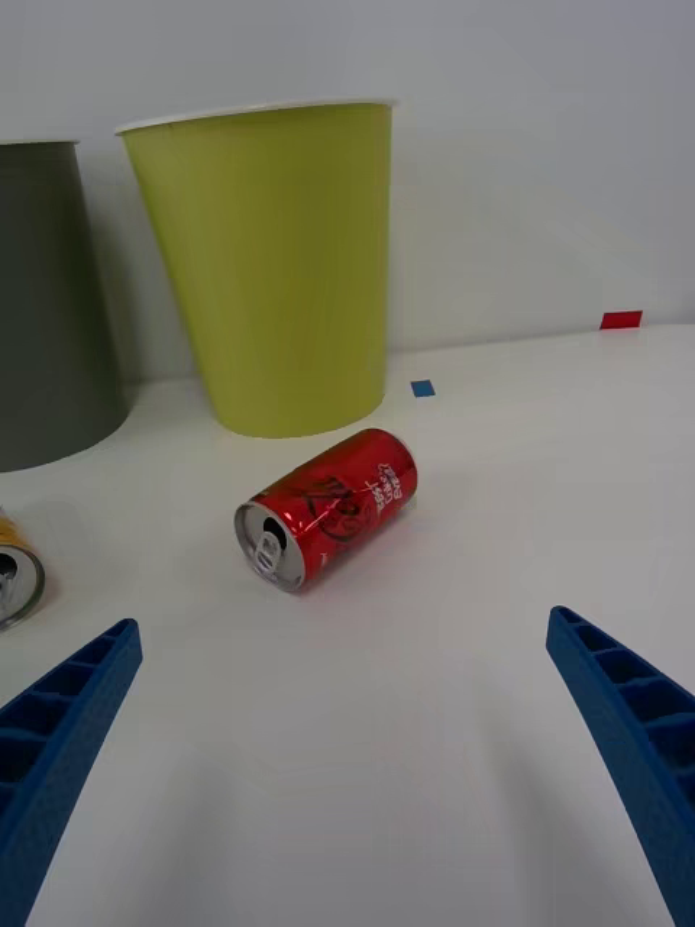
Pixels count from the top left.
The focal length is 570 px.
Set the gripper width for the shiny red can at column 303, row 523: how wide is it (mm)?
Approximately 53 mm
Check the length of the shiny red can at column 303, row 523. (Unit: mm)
Approximately 111 mm
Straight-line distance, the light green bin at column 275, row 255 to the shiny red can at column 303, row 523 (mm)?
Approximately 205 mm
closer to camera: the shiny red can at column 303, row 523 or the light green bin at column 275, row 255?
The shiny red can
